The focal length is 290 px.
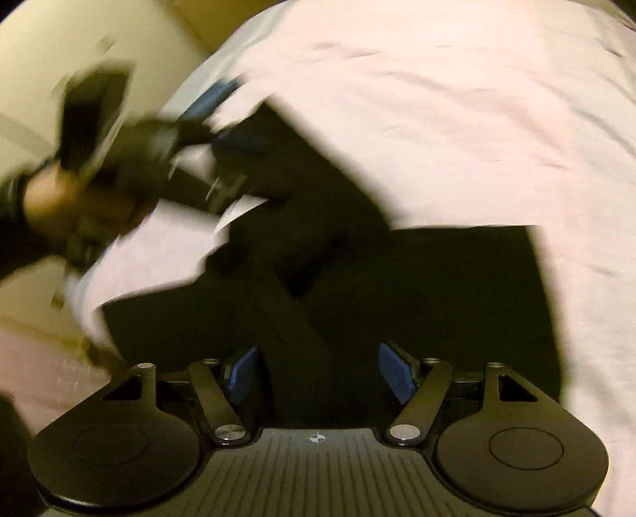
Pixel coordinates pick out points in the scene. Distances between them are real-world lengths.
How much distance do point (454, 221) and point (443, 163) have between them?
0.303 ft

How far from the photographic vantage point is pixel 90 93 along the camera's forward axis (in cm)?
11.0

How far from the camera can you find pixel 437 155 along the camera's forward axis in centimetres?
34.3

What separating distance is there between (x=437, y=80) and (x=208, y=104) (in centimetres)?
55.3

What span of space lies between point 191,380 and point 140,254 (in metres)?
0.550

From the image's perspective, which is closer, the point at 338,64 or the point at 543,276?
the point at 543,276

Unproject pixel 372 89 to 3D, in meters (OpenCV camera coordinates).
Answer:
(0.112, -0.328, 0.435)

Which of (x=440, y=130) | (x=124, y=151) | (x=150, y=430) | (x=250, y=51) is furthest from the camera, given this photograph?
(x=250, y=51)

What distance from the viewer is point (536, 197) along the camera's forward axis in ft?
0.863

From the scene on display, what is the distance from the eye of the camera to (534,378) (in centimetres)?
20.4

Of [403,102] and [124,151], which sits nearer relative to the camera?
[124,151]

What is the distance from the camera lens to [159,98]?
1.380 meters

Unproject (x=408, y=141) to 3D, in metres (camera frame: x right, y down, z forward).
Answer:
(0.141, -0.189, 0.371)

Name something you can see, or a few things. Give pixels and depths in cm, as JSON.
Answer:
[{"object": "bed", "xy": [456, 119], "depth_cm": 34.4}, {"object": "black garment", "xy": [397, 286], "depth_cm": 29.6}]

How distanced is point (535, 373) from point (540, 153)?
276 millimetres

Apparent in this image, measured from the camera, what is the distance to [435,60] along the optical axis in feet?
1.296

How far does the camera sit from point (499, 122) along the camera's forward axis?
31.0 cm

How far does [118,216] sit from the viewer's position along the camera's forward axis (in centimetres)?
18.2
